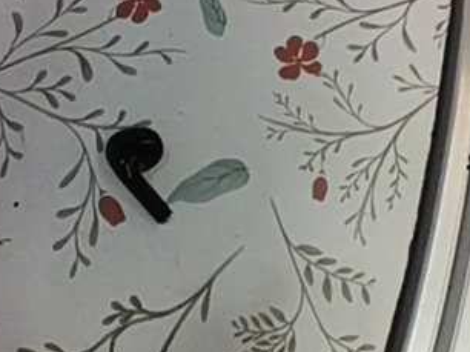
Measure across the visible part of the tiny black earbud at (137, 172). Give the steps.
Physical span: about 2.5 cm
Edge pixels: (132, 127), (141, 205)
Span in pixels = sqrt((141 - 132)^2 + (205 - 127)^2) = 79 px
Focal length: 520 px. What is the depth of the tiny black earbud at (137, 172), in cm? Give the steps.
Depth = focal length * physical span / span in pixels = 520 * 2.5 / 79 = 16.5 cm
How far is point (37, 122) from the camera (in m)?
0.17
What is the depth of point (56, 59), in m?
0.18
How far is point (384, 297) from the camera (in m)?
0.17
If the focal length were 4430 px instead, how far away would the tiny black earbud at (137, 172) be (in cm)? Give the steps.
Depth = focal length * physical span / span in pixels = 4430 * 2.5 / 79 = 140.2 cm
